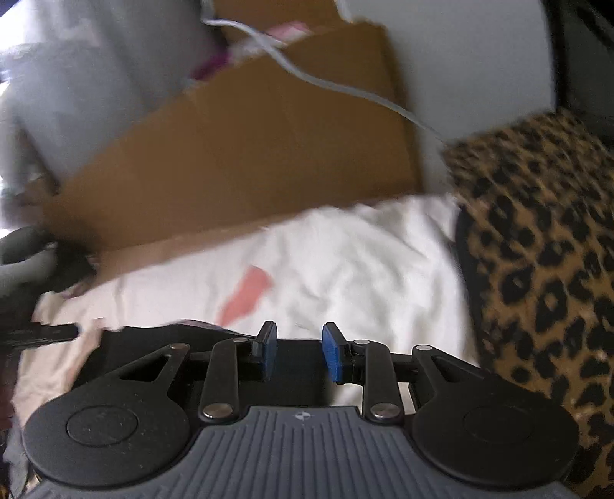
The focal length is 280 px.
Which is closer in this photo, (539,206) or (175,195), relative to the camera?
(539,206)

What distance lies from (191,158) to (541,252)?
39.8 cm

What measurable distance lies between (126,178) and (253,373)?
1.565 ft

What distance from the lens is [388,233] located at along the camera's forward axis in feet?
0.83

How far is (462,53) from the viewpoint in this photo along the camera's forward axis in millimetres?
196

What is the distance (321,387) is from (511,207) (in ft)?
0.58

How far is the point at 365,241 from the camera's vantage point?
10.19 inches

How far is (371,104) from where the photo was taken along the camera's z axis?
0.25 metres

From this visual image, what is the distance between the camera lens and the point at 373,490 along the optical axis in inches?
1.38

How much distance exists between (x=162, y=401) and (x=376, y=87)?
0.29 m

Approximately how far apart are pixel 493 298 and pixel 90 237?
2.654ft

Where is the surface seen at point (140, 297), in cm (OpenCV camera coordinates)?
(-23.5, 5.5, 36.4)

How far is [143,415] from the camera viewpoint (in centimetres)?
4.9

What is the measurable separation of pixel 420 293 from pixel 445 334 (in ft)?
0.14

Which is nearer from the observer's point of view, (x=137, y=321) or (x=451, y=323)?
(x=451, y=323)

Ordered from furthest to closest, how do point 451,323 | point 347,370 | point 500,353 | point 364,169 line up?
point 364,169
point 451,323
point 500,353
point 347,370

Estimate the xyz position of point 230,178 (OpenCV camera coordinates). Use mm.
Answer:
(-98, -110, 367)

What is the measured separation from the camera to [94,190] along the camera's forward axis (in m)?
0.46

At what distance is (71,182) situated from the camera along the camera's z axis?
466mm

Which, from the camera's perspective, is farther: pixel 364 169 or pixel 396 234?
pixel 364 169

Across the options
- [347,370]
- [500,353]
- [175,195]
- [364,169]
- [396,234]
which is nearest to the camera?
[347,370]

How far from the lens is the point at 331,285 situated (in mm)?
256

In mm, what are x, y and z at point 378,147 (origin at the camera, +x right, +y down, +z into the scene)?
(81, -123, 287)
